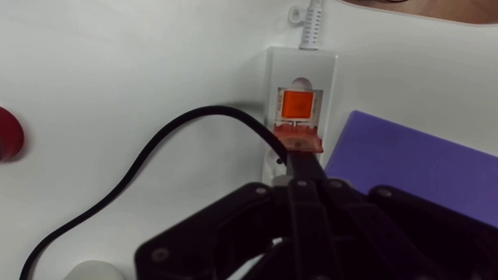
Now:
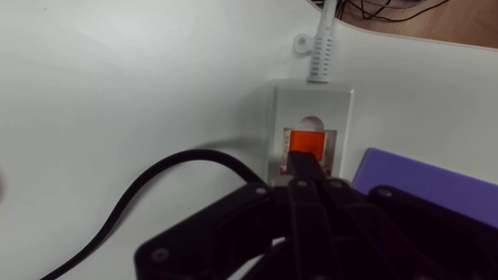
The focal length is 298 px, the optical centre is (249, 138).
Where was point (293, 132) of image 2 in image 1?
[285, 92]
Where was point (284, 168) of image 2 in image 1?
[277, 125]
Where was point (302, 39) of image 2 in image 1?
[296, 11]
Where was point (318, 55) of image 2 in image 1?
[309, 25]
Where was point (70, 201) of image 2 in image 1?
[90, 154]
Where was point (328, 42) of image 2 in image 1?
[318, 13]
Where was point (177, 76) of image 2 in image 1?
[186, 43]
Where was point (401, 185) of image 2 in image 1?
[380, 144]
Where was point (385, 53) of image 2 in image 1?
[369, 25]
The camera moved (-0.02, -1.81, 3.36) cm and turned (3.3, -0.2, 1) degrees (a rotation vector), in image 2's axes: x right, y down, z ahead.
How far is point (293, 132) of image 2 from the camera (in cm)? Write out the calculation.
Same point in image 1: (285, 92)
Lens distortion: small
With the camera's turn undone = (285, 92) rotated by (-3.3, 0.2, -1) degrees = (285, 109)
Disparity in y = 109 - 132 = -23 px
Pixels from centre = 109 - 138 = -29 px
Depth = (focal length × move down - pixels from centre × move ahead) / disparity = (298 × (-1.81) - (-29) × 3.36) / (-23) = (-539.38 - (-97.44)) / (-23) = -441.94 / (-23) = 19.2 cm
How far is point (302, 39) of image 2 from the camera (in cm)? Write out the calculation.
Same point in image 1: (296, 11)
Lens distortion: small
With the camera's turn undone = (296, 11) rotated by (-3.3, 0.2, -1) degrees = (294, 30)
Disparity in y = 30 - 39 = -9 px, too small to triangulate
Depth by eye ≈ 20.1 cm
